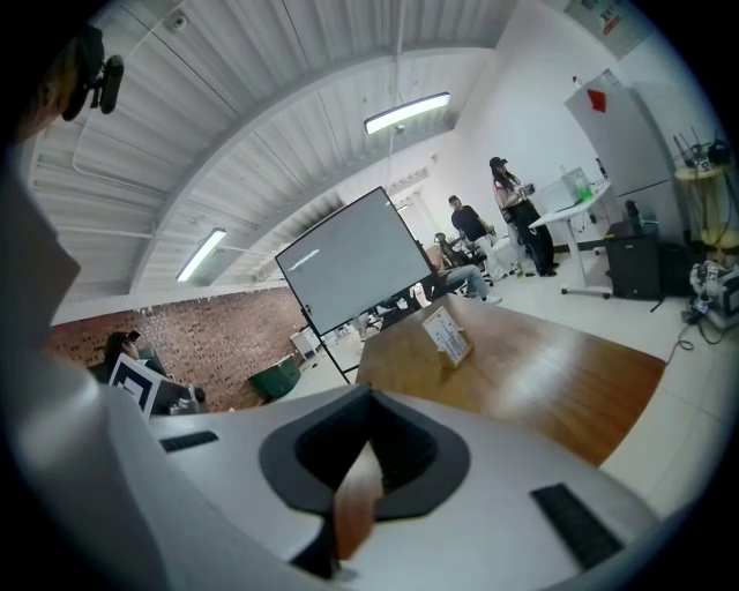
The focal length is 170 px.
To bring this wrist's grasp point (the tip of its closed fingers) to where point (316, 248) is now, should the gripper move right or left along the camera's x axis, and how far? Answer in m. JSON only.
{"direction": "left", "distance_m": 0.471}

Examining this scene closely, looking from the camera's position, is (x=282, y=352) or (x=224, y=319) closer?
(x=224, y=319)

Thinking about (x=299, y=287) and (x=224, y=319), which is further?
(x=224, y=319)

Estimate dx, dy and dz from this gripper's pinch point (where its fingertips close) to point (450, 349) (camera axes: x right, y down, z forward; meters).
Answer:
(0.223, 0.095, 0.320)

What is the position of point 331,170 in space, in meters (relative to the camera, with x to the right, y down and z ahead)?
(-0.632, -2.091, 2.565)

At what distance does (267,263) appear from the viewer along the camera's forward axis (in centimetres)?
420.6

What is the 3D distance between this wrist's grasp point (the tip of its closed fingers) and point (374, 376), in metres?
0.568

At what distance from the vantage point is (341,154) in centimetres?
228.8

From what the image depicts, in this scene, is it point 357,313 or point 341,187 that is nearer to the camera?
point 357,313

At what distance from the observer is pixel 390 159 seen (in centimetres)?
269.1

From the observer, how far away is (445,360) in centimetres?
42.4

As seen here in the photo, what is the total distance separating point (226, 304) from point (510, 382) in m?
4.660

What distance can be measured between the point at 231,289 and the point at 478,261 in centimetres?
528.9

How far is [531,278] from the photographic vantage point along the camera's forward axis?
189.5 cm

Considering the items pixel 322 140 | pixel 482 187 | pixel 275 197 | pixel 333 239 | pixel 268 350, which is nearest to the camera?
pixel 333 239

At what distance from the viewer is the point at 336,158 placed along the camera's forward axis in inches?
92.32

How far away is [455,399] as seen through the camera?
32.2 cm

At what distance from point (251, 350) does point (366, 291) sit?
338.6 cm

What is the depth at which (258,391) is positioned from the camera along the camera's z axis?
288.1 centimetres

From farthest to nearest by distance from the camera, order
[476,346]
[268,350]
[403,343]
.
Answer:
[268,350] > [403,343] > [476,346]

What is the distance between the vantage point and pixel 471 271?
2.161 meters

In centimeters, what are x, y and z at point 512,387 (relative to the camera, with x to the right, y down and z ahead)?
(27.6, 18.2, 25.7)

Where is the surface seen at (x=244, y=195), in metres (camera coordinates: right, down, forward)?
(-1.769, -1.386, 1.965)

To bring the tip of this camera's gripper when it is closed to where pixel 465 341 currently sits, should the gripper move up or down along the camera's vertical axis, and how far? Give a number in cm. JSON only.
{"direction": "down", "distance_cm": 8.2}

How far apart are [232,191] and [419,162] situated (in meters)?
4.073

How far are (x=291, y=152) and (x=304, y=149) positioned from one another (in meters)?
0.179

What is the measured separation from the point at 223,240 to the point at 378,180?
344.0 cm
